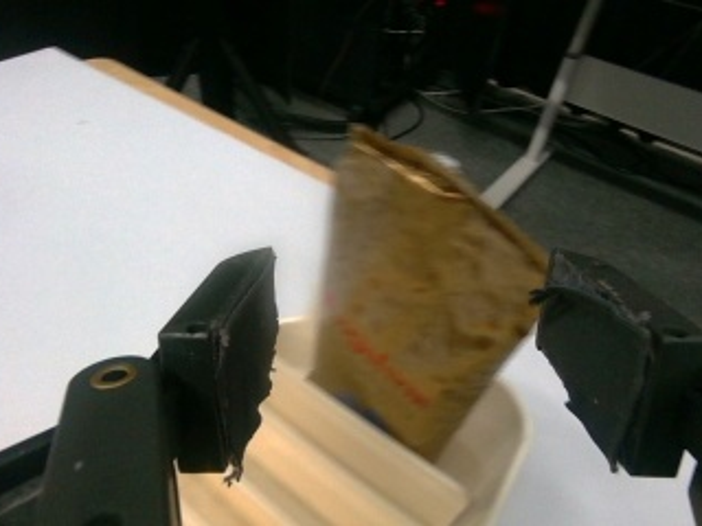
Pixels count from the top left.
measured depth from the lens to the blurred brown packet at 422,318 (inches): 7
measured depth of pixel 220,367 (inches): 3
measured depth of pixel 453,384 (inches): 7
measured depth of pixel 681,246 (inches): 57
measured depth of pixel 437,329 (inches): 7
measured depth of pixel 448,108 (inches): 77
